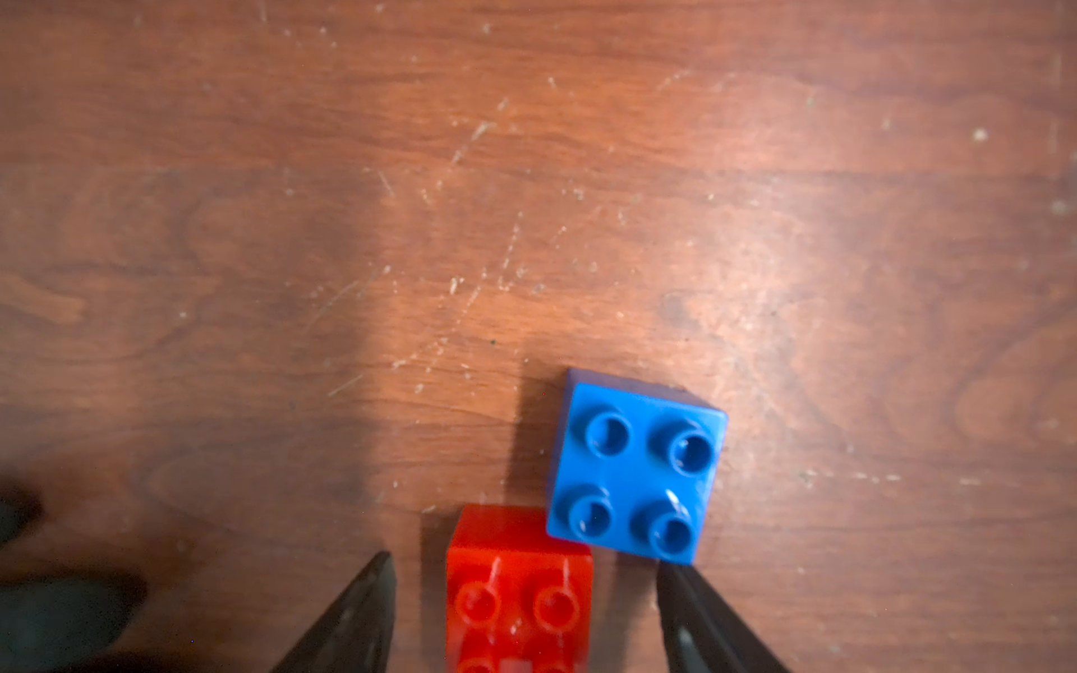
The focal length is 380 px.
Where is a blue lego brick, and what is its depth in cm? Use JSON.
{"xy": [641, 436], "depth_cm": 7.8}
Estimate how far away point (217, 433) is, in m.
0.10
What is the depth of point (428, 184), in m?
0.09
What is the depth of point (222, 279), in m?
0.10
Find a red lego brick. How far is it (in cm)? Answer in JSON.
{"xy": [521, 576], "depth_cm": 8.3}
